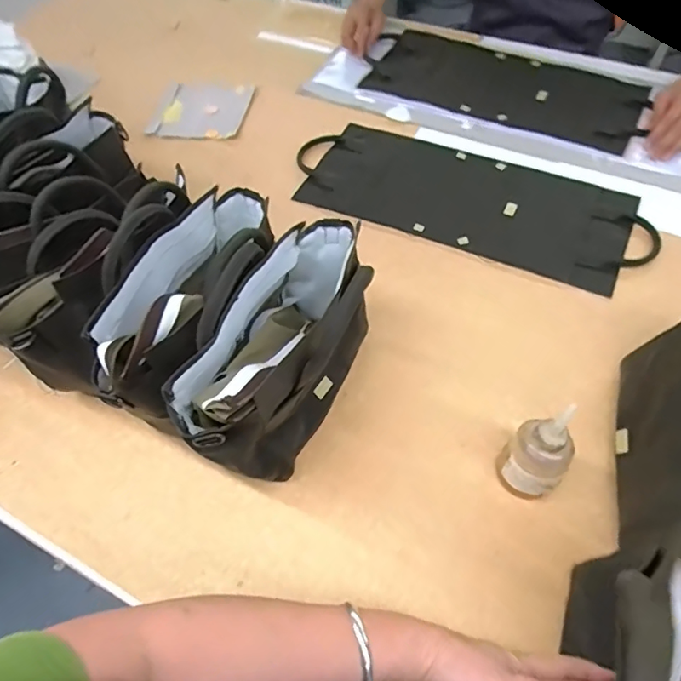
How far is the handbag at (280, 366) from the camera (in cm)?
56.5
